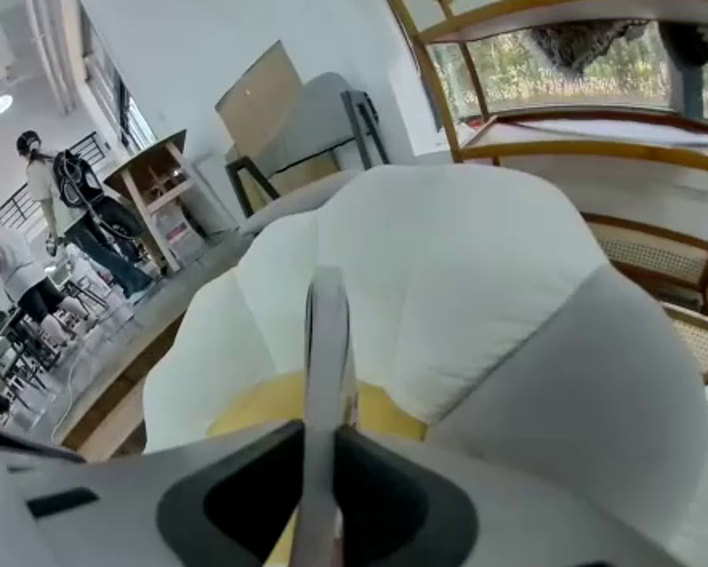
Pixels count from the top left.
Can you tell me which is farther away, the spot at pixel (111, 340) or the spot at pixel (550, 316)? The spot at pixel (111, 340).
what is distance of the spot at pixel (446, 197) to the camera Looks like 32.7 cm.
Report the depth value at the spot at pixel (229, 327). It's roughly 49.2 cm from the lens.
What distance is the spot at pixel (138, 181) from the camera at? It's 129.7 cm away.
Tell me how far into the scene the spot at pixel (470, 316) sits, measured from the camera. I'd say 27.6 cm.
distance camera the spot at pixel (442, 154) I'd say 73.7 cm.
